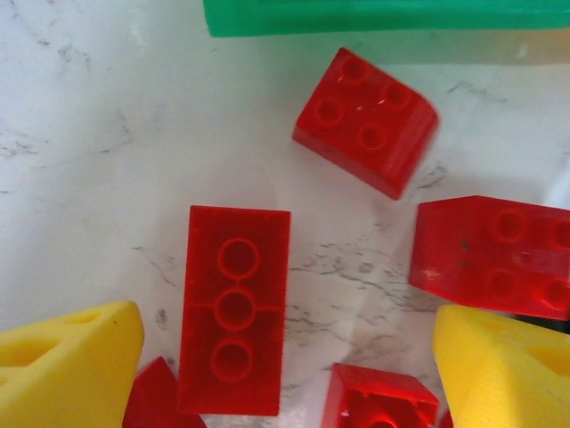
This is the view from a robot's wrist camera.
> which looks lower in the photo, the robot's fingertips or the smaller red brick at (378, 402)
The smaller red brick at (378, 402) is lower in the photo.
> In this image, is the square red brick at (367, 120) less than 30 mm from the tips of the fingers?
no
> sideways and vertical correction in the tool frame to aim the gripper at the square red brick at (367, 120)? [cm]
The gripper should go 2.6 cm to the right and 4.2 cm up.
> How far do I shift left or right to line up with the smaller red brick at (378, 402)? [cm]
Approximately 3.0 cm to the right.
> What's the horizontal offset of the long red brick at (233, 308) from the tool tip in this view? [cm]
1.6 cm to the left, roughly.
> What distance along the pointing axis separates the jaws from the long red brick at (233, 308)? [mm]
Roughly 6 mm ahead of the tips.
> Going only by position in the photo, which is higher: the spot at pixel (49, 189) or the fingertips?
In the photo, the spot at pixel (49, 189) appears higher than the fingertips.
